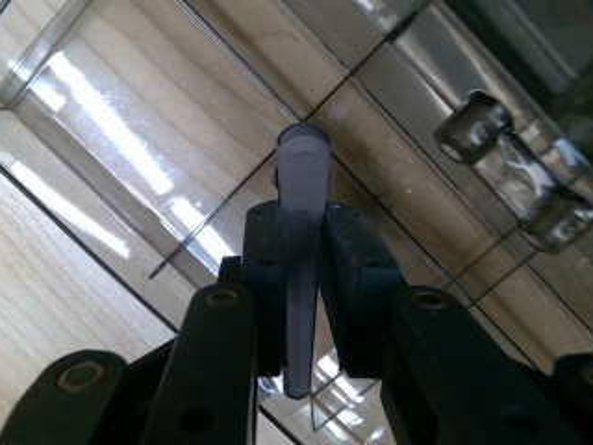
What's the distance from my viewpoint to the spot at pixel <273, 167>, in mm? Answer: 132 mm
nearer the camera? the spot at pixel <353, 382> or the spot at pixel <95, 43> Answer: the spot at pixel <95, 43>
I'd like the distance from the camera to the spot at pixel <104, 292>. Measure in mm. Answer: 139 mm
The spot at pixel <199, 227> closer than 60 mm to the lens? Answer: no
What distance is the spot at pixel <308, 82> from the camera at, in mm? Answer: 128 mm
